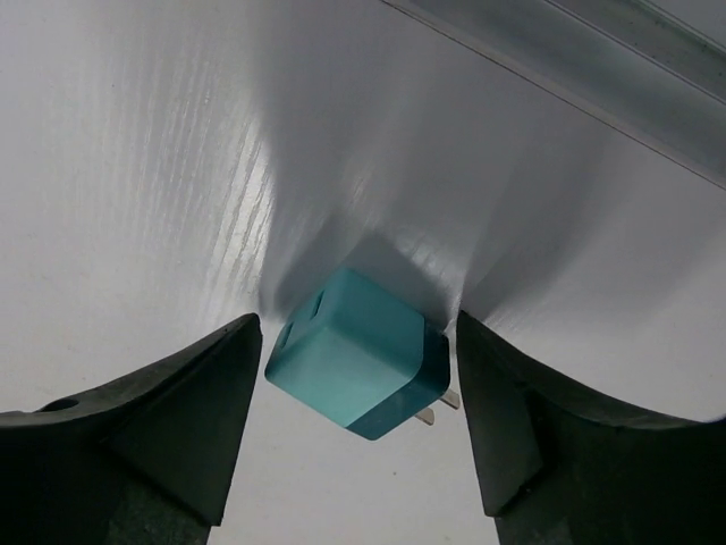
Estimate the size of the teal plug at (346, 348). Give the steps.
True size ≈ 5.2 cm
Endpoints: (293, 313), (431, 403)
Size in the image = √((431 - 293)² + (403 - 313)²) = 165 px
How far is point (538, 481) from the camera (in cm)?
7.3
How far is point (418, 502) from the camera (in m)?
0.221
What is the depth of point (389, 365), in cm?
12.6
